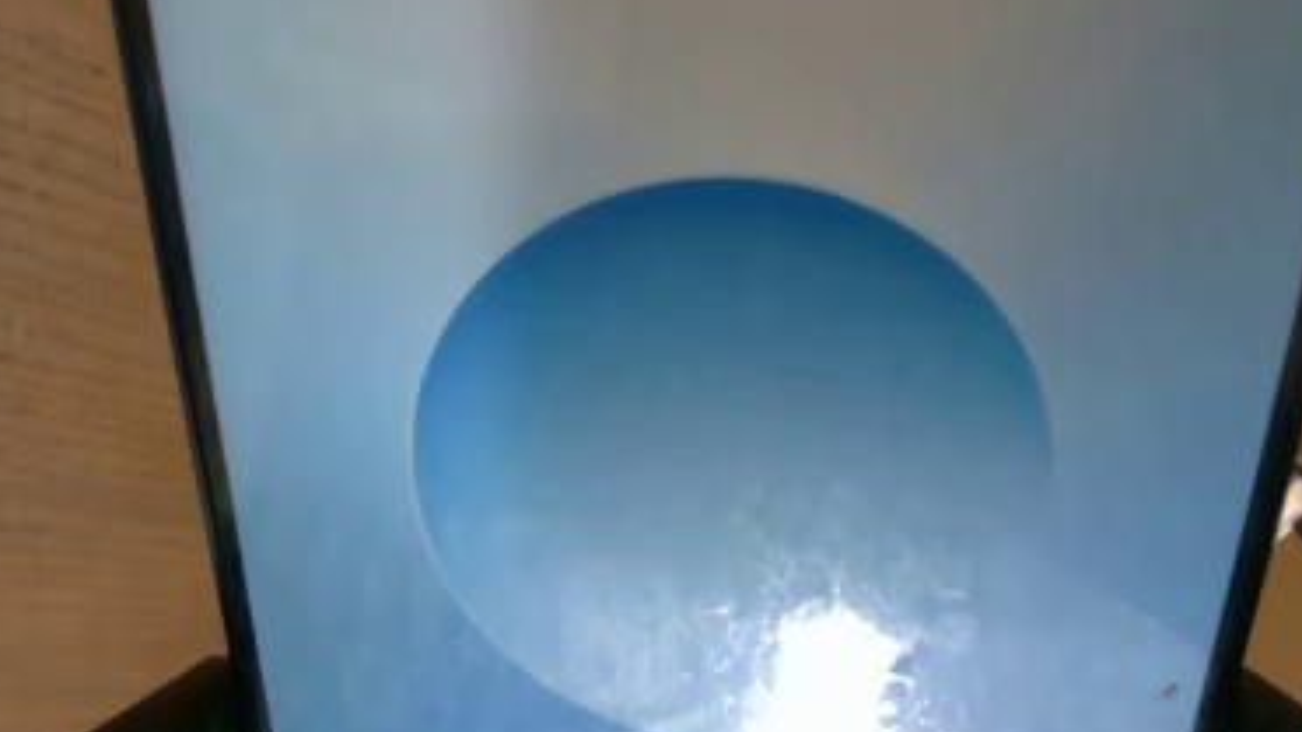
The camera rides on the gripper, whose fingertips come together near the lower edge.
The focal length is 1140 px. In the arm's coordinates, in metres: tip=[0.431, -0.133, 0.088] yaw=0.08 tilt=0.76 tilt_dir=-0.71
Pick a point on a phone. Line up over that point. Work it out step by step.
Phone: pixel (764, 57)
Spot straight below the gripper: (724, 726)
Offset right in the image ≈ 0.015 m
Offset up in the image ≈ 0.052 m
Image right, in the arm's axes = (cos(yaw), sin(yaw)) = (cos(0.08), sin(0.08)) = (0.997, 0.080)
Image up, in the arm's axes = (-sin(yaw), cos(yaw)) = (-0.080, 0.997)
Move = offset right × image right + offset up × image up = 0.015 × (0.997, 0.080) + 0.052 × (-0.080, 0.997) = (0.011, 0.053) m
Goal = tip + move = (0.431, -0.133) + (0.011, 0.053) = (0.442, -0.080) m
Length of the move = √(0.011² + 0.053²) = 0.054 m
Lined up already (within 0.02 m)? 0.054 ≥ 0.02, so no
